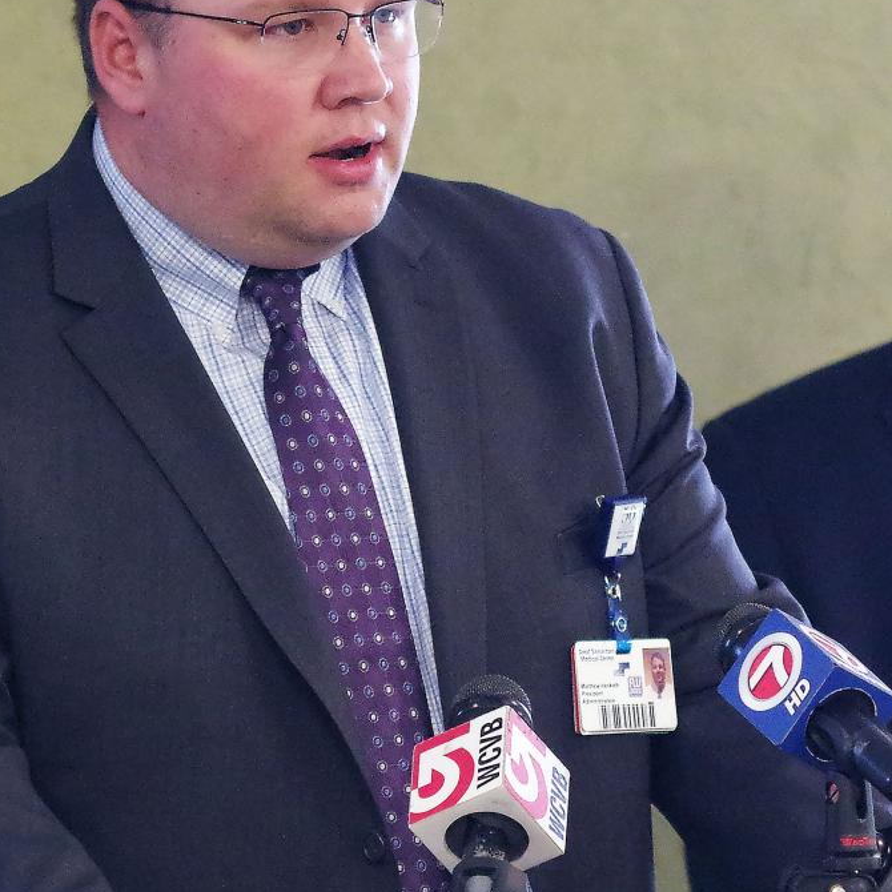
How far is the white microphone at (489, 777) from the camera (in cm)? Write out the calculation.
Edges: (523, 704), (523, 873)
Physical span across the view: about 10.3 cm
Span in the image = 873 - 704 = 169 px
Focal length: about 12290 px
Depth = focal length * physical span / span in the image = 12290 * 10.3 / 169 = 749.0 cm
